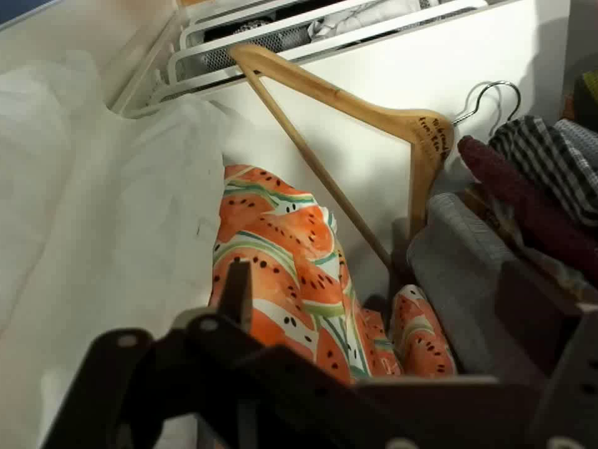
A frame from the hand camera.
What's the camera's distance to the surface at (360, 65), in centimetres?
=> Close to 49.8cm.
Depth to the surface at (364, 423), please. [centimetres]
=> Somewhere near 7.4cm.
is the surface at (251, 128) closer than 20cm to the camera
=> No
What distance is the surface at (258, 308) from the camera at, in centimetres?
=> Looks like 27.2cm.
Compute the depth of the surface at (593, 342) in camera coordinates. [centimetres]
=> Depth: 9.5cm.
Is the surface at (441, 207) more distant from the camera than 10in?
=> Yes
